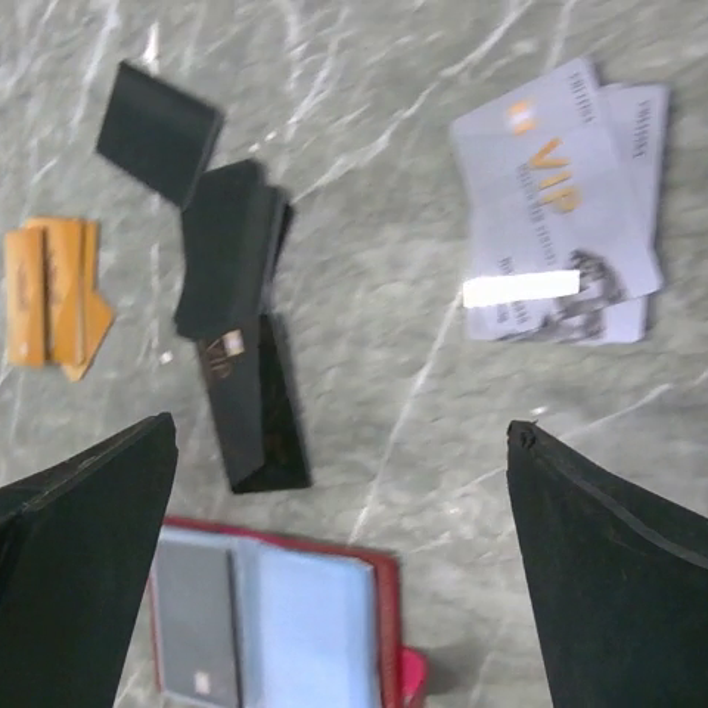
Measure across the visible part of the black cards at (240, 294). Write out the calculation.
True size: about 22.0 cm
Endpoints: (153, 75), (309, 467)
Size in the image = sqrt((309 - 153)^2 + (467 - 75)^2) = 422 px
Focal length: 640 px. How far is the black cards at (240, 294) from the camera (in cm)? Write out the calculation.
Depth = focal length * true size / size in the image = 640 * 22.0 / 422 = 33.4 cm
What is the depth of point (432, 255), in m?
0.263
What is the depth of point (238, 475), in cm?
32.5
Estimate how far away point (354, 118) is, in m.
0.277
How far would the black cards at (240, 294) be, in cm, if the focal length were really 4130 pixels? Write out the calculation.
Depth = focal length * true size / size in the image = 4130 * 22.0 / 422 = 215.3 cm
